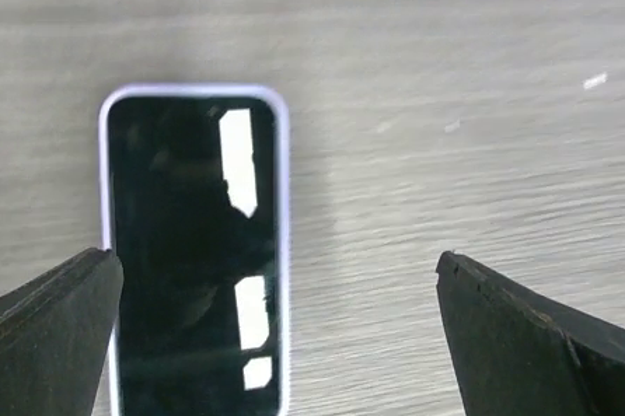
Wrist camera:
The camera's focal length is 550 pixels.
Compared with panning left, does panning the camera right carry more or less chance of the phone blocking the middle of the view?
less

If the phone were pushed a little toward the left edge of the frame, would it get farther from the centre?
yes

